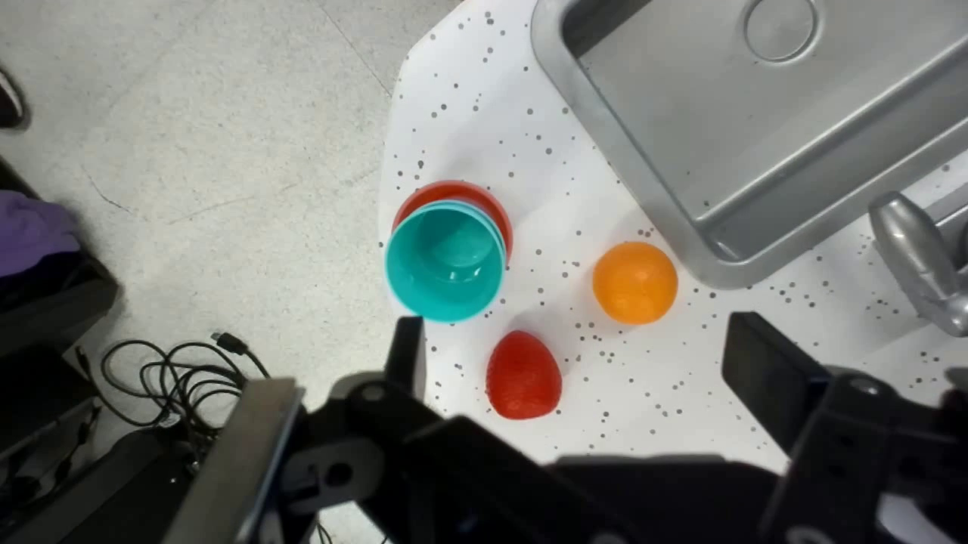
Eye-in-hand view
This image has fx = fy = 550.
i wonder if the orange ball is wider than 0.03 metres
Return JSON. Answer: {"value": true}
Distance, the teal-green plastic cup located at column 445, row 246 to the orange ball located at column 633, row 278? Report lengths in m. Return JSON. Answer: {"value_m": 0.096}
